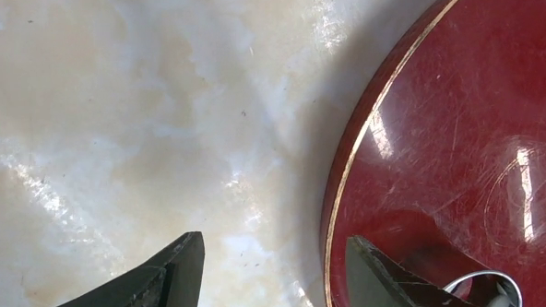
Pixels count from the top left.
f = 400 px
Input: Distance the end effector must still advance to draw level with the round red plate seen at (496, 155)?
Output: 8.2 cm
Input: How far apart sideways are the gripper tips and the round red plate, and in what direction?
Output: right by 12.8 cm
